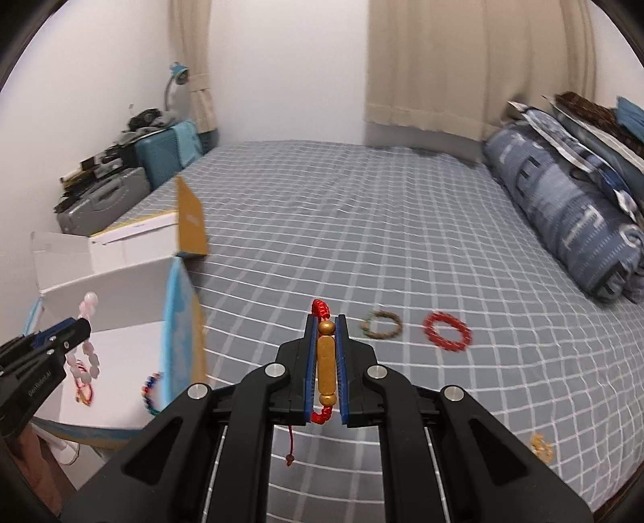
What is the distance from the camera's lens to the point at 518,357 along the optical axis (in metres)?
0.282

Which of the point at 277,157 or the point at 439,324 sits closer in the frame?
the point at 439,324

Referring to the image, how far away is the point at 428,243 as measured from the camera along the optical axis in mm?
549

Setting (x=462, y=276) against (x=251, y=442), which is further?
(x=462, y=276)

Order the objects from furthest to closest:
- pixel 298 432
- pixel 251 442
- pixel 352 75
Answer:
pixel 352 75 → pixel 298 432 → pixel 251 442

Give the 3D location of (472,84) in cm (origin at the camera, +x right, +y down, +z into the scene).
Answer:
(57.8, -71.3, 67.8)

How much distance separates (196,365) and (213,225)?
45.0cm

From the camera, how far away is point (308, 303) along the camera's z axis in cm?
39.4

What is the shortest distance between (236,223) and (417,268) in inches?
18.23

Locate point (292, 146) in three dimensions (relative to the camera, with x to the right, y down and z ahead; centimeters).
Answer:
(-17.3, -55.0, 108.5)

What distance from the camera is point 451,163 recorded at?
937 millimetres

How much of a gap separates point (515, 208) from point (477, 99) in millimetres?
469

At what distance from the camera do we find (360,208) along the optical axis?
68.8 cm

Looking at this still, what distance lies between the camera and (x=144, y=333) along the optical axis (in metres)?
0.316

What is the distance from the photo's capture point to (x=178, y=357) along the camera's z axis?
206 mm

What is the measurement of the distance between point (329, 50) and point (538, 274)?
3.898ft

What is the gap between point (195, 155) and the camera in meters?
1.091

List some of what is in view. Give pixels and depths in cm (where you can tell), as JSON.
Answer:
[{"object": "rolled blue quilt", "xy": [564, 225]}, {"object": "box", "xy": [121, 282], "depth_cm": 27.4}, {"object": "yellow lid", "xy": [189, 221], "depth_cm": 37.1}, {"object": "red bead bracelet", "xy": [447, 332]}, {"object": "grey checked bedsheet", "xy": [362, 225], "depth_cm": 61.0}, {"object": "red cord bracelet", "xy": [326, 362]}]
